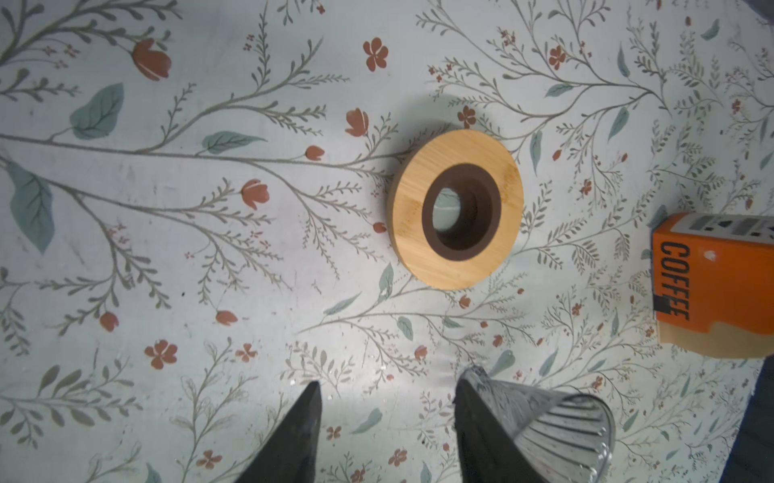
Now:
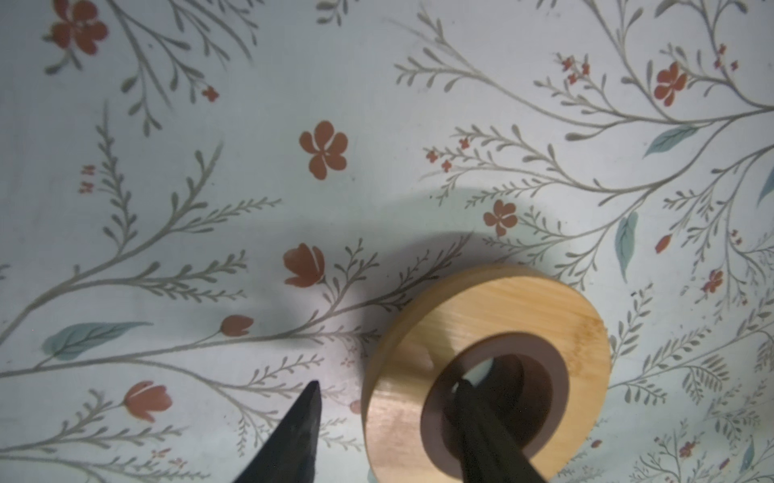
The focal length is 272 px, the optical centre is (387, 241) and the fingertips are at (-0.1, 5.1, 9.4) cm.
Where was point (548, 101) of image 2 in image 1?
[493, 53]
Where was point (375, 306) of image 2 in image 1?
[393, 159]
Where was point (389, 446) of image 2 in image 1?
[402, 220]
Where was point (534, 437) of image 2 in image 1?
[481, 239]
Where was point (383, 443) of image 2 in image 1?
[399, 217]
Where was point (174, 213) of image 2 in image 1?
[291, 73]
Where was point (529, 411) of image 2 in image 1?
[479, 226]
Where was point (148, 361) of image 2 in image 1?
[260, 165]
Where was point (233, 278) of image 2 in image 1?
[317, 121]
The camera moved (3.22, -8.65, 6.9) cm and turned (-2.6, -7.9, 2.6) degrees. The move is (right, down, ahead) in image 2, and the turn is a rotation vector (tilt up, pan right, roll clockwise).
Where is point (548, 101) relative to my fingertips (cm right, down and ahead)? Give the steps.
Same point in image 1: (493, 53)
Lens distortion: small, but non-square pixels can throw off triangulation
Estimated depth ~ 10.6 cm
Right of the camera ~ 6.3 cm
Down from the camera ~ -5.1 cm
From the fingertips = (right, down, depth) - fingertips = (6.3, -5.1, 10.6) - (-0.1, 5.1, 9.4) = (6.4, -10.2, 1.2) cm
Between the fingers? no
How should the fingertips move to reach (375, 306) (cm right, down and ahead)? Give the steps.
Same point in image 1: (393, 159)
Lens distortion: small, but non-square pixels can throw off triangulation
Estimated depth ~ 11.1 cm
Right of the camera ~ -0.5 cm
Down from the camera ~ 2.5 cm
From the fingertips = (right, down, depth) - fingertips = (-0.5, 2.5, 11.1) - (-0.1, 5.1, 9.4) = (-0.4, -2.6, 1.7) cm
Between the fingers? no
